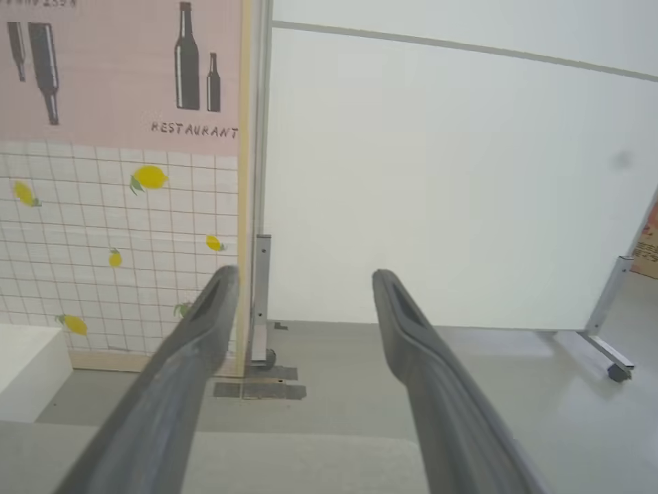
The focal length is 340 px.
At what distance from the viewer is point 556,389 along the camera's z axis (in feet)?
3.299

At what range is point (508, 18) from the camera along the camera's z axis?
0.765 m

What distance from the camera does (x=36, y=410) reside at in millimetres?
689

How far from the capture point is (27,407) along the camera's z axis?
25.92 inches

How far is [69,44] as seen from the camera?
54.5cm

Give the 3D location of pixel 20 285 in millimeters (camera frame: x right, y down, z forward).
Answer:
(-729, 93, 715)

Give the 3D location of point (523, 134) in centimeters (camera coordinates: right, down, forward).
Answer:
(47.9, -28.0, 87.6)

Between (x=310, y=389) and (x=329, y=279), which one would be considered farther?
(x=329, y=279)

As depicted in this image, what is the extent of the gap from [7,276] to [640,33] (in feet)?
5.194

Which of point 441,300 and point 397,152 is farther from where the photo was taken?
point 441,300

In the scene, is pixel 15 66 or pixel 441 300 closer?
pixel 15 66

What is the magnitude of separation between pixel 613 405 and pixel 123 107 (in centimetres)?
141.0

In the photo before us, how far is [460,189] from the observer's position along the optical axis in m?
0.915

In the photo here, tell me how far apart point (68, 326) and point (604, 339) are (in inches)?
66.59

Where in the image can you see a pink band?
(61, 68)

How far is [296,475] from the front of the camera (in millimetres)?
364

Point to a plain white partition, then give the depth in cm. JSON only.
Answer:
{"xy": [471, 192], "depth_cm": 92.2}

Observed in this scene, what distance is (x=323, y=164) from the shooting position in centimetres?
84.9
